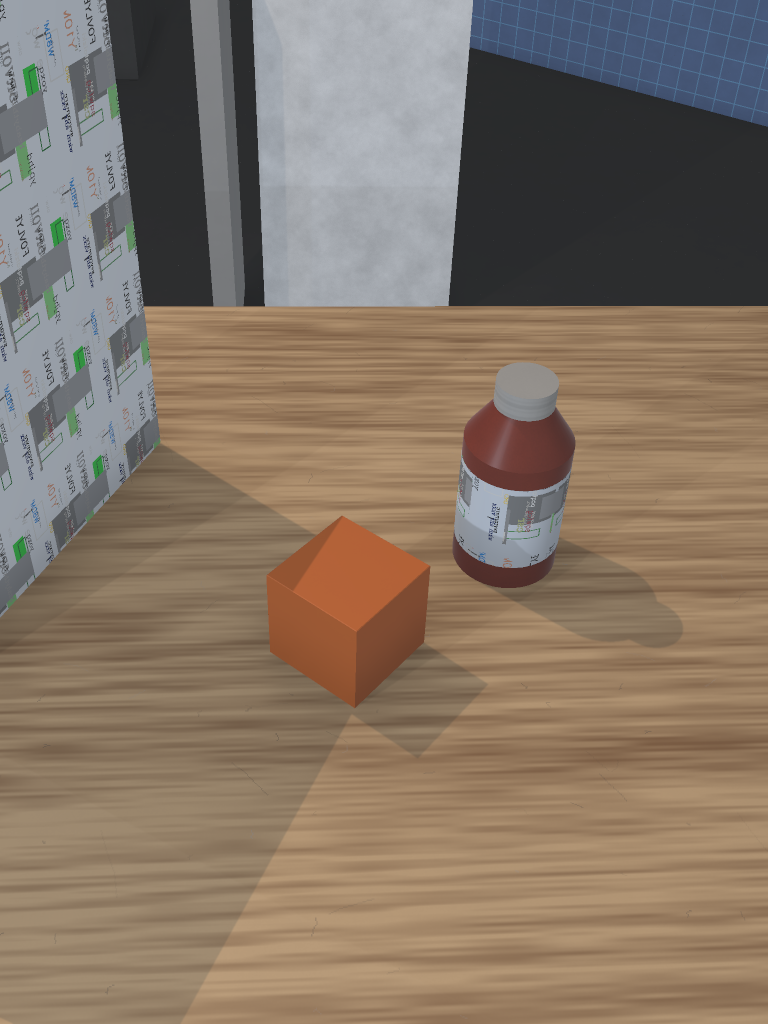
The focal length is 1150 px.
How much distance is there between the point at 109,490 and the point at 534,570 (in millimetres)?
239

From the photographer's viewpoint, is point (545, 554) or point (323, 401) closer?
point (545, 554)

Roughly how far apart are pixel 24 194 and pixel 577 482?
33.9cm

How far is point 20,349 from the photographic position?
1.734ft

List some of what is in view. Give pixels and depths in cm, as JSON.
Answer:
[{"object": "bottle", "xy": [513, 480], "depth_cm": 55.5}]

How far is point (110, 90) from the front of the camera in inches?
21.13

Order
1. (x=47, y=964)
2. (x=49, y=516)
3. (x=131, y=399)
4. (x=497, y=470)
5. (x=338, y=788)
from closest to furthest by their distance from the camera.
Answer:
1. (x=47, y=964)
2. (x=338, y=788)
3. (x=497, y=470)
4. (x=49, y=516)
5. (x=131, y=399)

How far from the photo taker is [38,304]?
532 millimetres

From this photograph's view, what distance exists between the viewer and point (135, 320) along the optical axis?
24.28 inches

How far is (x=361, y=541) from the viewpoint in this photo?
21.58 inches

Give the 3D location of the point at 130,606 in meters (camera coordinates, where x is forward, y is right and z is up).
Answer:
(0.585, -0.129, -0.048)

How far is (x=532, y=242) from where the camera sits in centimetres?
256.9

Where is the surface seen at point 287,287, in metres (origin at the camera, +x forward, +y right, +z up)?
(2.245, -0.188, 0.437)

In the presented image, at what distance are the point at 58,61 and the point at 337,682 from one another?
30.1 centimetres

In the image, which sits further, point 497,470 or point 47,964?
point 497,470

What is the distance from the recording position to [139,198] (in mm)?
2661

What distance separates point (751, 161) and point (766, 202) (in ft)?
0.727

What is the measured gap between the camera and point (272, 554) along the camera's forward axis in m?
0.617
